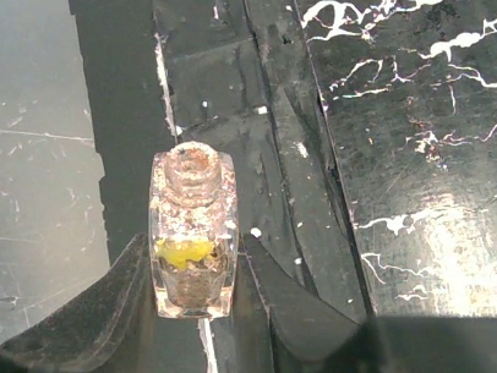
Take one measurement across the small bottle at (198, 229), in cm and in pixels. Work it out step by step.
True size ≈ 2.0 cm
Opposite edges: (151, 229), (236, 229)
Size in pixels = 236 − 151 = 85 px
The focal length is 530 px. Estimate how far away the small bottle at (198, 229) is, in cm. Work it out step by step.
Distance from the camera = focal length × true size / size in pixels = 530 × 2.0 / 85 = 12.5 cm
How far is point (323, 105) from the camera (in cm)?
32.7
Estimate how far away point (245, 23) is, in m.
0.353
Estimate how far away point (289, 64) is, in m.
0.342
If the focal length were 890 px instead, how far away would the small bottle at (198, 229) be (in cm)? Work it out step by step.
Distance from the camera = focal length × true size / size in pixels = 890 × 2.0 / 85 = 20.9 cm
